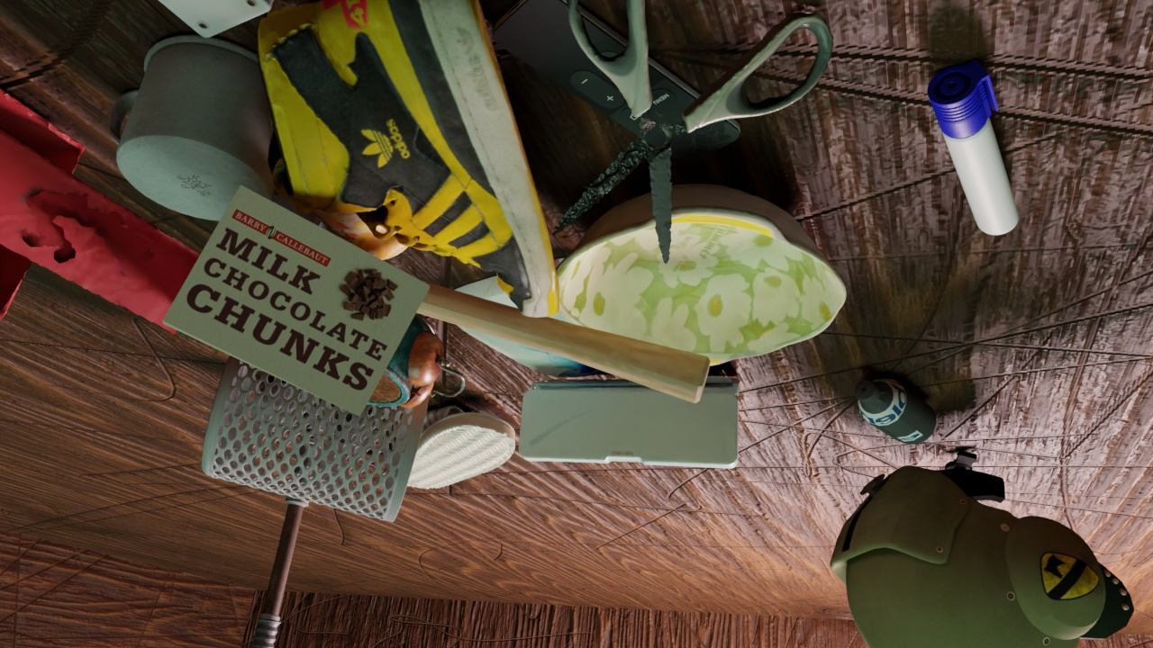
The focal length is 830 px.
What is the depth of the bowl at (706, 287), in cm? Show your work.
Edge pixels: (585, 232), (841, 307)
True span across the view ≈ 18.0 cm
Apparent span = √((841 − 585)² + (307 − 232)²) = 267 px
Depth = focal length × true span / apparent span = 830 × 18.0 / 267 = 56.0 cm
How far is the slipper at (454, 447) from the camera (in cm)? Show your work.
Edge pixels: (417, 448), (515, 447)
True span across the view ≈ 12.1 cm
Apparent span = √((515 − 417)² + (448 − 447)²) = 98 px
Depth = focal length × true span / apparent span = 830 × 12.1 / 98 = 102.5 cm
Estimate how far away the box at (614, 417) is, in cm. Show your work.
Edge pixels: (521, 414), (738, 422)
True span across the view ≈ 20.2 cm
Apparent span = √((738 − 521)² + (422 − 414)²) = 217 px
Depth = focal length × true span / apparent span = 830 × 20.2 / 217 = 77.3 cm
